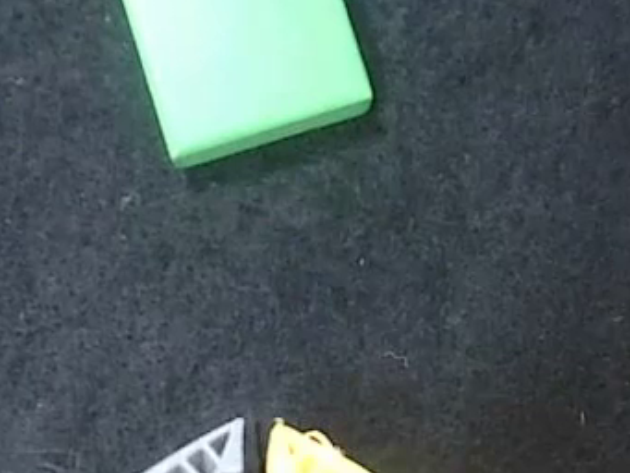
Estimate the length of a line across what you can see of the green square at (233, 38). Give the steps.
Physical span ≈ 3.8 cm
Opposite edges: (142, 67), (344, 5)
Apparent span = √((344 - 142)² + (67 - 5)²) = 211 px
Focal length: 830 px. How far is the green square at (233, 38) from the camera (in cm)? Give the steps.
Depth = focal length · physical span / apparent span = 830 · 3.8 / 211 = 14.9 cm
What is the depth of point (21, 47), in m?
0.166
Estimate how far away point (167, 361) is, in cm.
16.0
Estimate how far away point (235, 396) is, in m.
0.158
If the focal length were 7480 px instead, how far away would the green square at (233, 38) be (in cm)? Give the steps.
Depth = focal length · physical span / apparent span = 7480 · 3.8 / 211 = 134.7 cm
